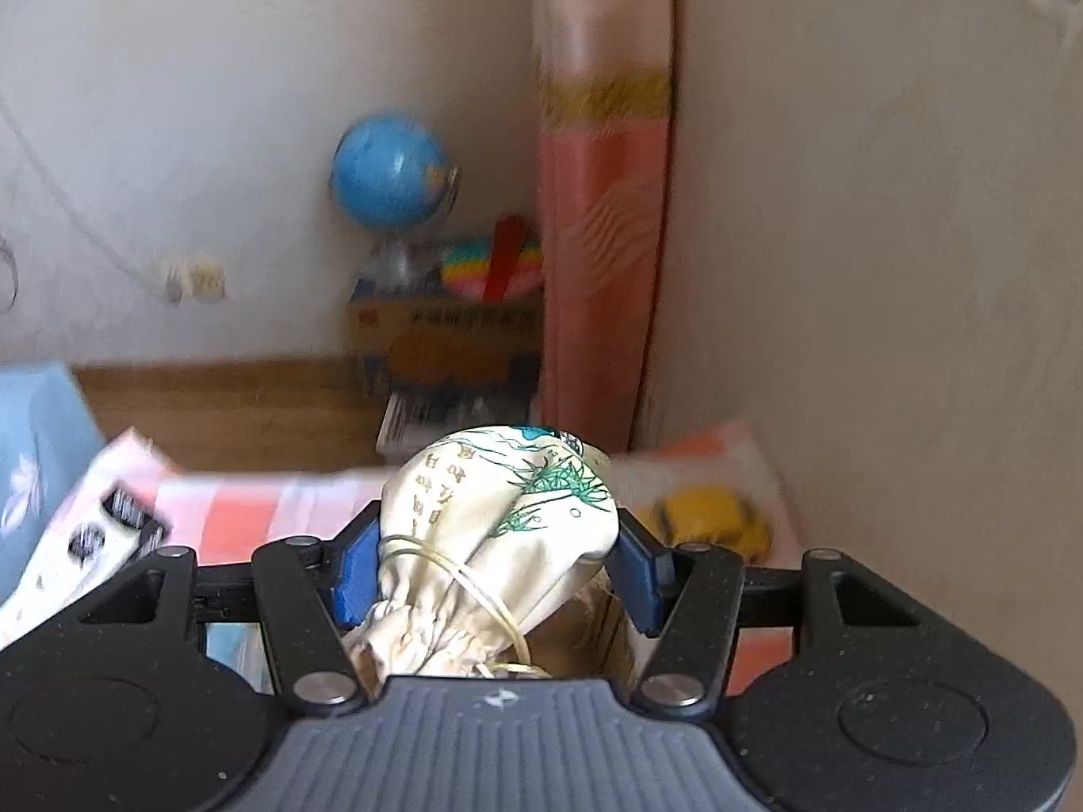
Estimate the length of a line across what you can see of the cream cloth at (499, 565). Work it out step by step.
True size ≈ 4.8 cm
Edge pixels: (381, 535), (582, 587)
Apparent size = √((582 − 381)² + (587 − 535)²) = 208 px
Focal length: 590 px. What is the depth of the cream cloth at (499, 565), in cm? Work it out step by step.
Distance from the camera = focal length × true size ÷ apparent size = 590 × 4.8 ÷ 208 = 13.6 cm
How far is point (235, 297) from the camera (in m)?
1.21
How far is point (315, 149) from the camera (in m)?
1.01
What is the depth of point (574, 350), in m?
0.79
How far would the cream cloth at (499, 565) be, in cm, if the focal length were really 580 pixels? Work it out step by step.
Distance from the camera = focal length × true size ÷ apparent size = 580 × 4.8 ÷ 208 = 13.4 cm
